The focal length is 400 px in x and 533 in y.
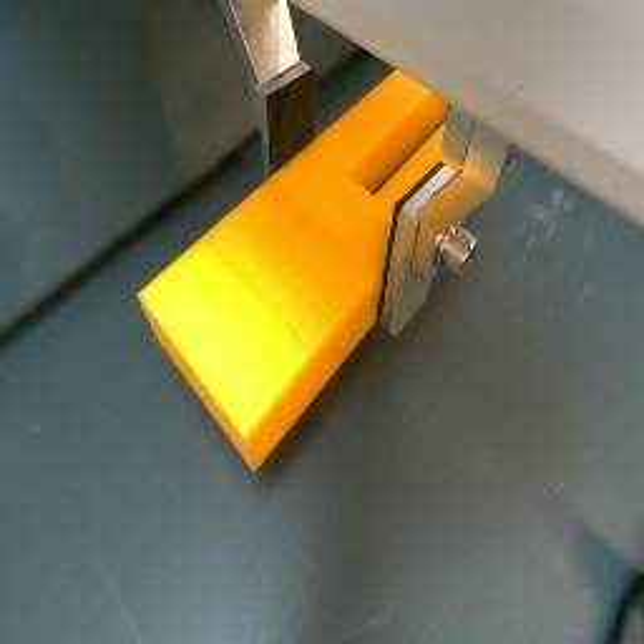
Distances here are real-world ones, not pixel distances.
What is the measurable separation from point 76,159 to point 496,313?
18.4 cm

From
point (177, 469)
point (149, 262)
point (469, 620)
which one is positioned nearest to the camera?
point (469, 620)

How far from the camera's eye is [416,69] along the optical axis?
0.241 feet

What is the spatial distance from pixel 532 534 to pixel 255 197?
0.13 m

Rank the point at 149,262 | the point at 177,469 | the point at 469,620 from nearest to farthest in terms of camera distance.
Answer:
the point at 469,620 → the point at 177,469 → the point at 149,262

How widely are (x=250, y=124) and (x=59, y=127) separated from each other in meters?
0.09

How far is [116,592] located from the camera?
12.1 centimetres

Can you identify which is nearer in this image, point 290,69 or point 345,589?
point 345,589

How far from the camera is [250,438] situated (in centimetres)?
11.0

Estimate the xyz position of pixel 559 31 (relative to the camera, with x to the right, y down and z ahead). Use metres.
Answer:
(0.034, -0.031, 0.054)

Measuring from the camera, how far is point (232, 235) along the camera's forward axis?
0.14m

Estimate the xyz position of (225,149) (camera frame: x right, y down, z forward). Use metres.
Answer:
(-0.045, -0.067, 0.200)

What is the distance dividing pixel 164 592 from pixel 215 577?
0.61 inches

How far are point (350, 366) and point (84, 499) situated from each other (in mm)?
101

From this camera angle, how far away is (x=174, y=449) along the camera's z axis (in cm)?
14.1

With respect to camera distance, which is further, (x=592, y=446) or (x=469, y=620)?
(x=592, y=446)

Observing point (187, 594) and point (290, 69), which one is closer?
point (187, 594)

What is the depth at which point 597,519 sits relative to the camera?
0.424 ft

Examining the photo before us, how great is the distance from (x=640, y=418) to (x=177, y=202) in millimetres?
207

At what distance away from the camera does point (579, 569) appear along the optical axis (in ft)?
0.40

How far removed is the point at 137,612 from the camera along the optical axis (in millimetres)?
118

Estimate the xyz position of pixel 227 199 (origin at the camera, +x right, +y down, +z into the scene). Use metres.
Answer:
(-0.043, -0.047, 0.198)

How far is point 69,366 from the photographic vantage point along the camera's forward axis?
0.512 feet
